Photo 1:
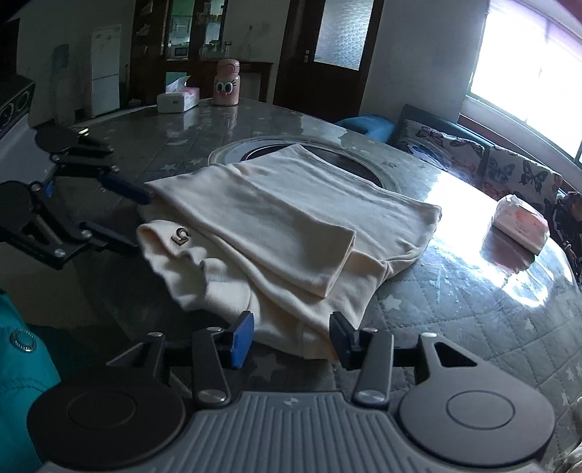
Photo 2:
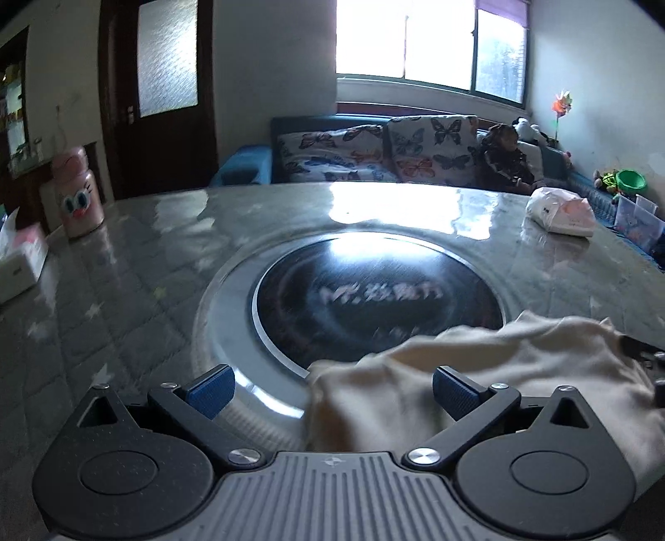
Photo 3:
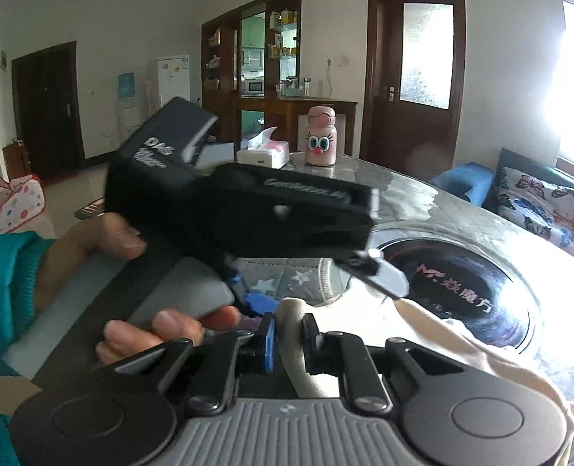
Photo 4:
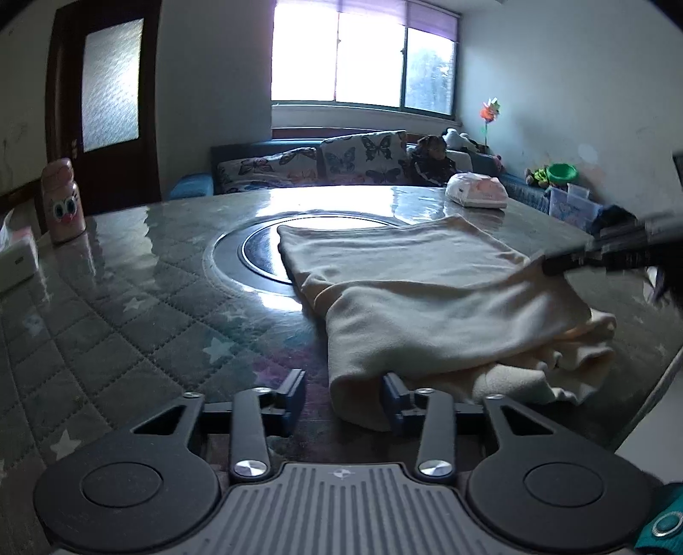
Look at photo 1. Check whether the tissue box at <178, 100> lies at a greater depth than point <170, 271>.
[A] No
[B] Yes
B
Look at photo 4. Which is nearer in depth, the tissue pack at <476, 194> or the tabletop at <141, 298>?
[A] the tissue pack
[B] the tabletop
B
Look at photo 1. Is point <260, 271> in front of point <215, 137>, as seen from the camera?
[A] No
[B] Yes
B
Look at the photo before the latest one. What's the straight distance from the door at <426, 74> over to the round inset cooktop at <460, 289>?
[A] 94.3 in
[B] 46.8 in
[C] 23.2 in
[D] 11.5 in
A
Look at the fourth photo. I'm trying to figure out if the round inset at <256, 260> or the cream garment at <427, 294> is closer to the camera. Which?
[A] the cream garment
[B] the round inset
A
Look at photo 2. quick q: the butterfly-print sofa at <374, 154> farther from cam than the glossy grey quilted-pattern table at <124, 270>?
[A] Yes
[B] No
A
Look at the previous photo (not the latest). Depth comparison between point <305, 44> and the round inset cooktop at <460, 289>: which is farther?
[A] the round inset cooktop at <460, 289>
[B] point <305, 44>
B
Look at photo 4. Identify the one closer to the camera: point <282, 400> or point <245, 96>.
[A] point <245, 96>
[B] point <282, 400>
B
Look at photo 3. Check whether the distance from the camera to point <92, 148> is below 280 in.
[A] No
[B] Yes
B
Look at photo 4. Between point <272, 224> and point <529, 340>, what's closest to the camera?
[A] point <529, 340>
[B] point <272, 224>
A
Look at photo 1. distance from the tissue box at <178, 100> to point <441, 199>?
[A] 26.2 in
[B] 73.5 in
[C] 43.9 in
A
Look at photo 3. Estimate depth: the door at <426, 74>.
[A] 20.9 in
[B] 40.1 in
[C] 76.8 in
C
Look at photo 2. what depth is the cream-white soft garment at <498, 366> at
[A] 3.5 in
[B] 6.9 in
B
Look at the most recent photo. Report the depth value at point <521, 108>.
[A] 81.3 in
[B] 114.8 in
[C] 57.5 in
A
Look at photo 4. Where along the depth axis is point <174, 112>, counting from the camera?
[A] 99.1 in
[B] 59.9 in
B
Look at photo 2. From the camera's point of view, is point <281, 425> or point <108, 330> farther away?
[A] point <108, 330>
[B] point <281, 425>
A
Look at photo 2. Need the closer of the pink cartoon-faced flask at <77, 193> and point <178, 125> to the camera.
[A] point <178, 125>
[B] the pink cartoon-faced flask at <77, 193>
B
